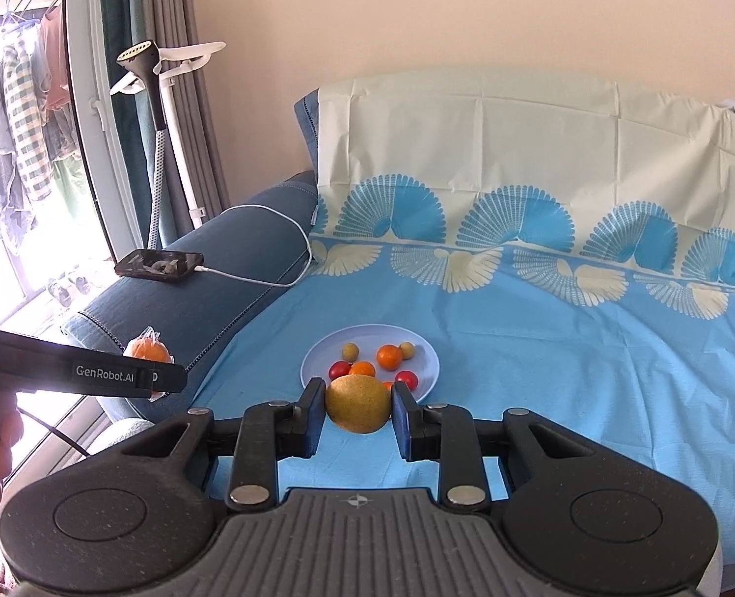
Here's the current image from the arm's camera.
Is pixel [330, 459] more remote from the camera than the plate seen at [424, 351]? no
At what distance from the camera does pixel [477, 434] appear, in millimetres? 89 mm
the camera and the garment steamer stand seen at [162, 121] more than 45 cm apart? yes
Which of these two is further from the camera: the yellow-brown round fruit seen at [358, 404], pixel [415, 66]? pixel [415, 66]
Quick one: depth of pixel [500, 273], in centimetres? 70.0 cm
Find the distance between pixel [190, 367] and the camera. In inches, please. 19.6 in
